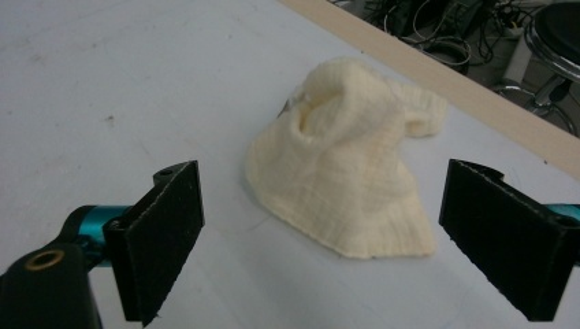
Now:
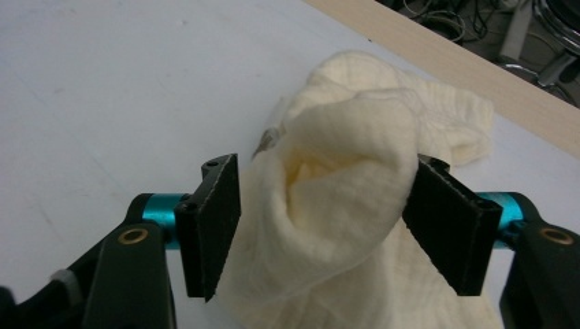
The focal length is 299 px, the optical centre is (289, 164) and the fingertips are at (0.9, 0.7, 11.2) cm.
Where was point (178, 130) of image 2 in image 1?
[227, 104]
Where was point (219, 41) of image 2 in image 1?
[254, 49]
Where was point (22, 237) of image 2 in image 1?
[132, 160]
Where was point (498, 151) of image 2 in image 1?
[448, 132]
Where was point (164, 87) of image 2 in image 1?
[217, 77]
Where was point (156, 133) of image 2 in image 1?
[212, 106]
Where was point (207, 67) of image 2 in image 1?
[246, 66]
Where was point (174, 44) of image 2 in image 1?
[223, 50]
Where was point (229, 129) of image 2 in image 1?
[261, 104]
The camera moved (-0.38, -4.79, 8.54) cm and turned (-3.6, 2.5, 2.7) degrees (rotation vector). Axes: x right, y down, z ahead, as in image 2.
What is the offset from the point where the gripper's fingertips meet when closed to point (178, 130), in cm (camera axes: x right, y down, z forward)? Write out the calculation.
Same point in image 1: (227, 104)
Lens distortion: small
Corrected for the turn = (227, 104) rotated by (3.6, -2.5, -2.7) degrees = (209, 87)
Disparity in y = 87 - 130 = -43 px
Pixels from centre = 87 - 164 = -77 px
Depth = (focal length * move down - pixels from centre * move ahead) / disparity = (299 * (-4.79) - (-77) * 8.54) / (-43) = (-1432.21 - (-657.58)) / (-43) = -774.63 / (-43) = 18.0 cm
Right of the camera = (x - centre x) * depth / focal length = (178 - 289) * 18.0 / 299 = -6.7 cm
Down from the camera = (y - centre y) * depth / focal length = (130 - 164) * 18.0 / 299 = -2.0 cm
Offset = (right, down, depth) - fingertips = (-6.7, -2.0, 18.0) - (0.9, 0.7, 11.2) = (-7.6, -2.7, 6.8) cm
If I closed now, would that point be between the fingertips? no
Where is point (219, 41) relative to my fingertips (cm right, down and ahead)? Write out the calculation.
Same point in image 1: (254, 49)
Lens distortion: small
Corrected for the turn = (254, 49) rotated by (3.6, -2.5, -2.7) degrees = (234, 28)
Disparity in x = 234 - 219 = 15 px
Pixels from centre = 234 - 289 = -55 px
Depth = (focal length * move right - pixels from centre * move ahead) / disparity = (299 * (-0.38) - (-55) * 8.54) / 15 = (-113.62 - (-469.7)) / 15 = 356.08 / 15 = 23.7 cm
Right of the camera = (x - centre x) * depth / focal length = (219 - 289) * 23.7 / 299 = -5.5 cm
Down from the camera = (y - centre y) * depth / focal length = (41 - 164) * 23.7 / 299 = -9.7 cm
Offset = (right, down, depth) - fingertips = (-5.5, -9.7, 23.7) - (0.9, 0.7, 11.2) = (-6.4, -10.4, 12.5) cm
If I closed now, would that point be between the fingertips? no
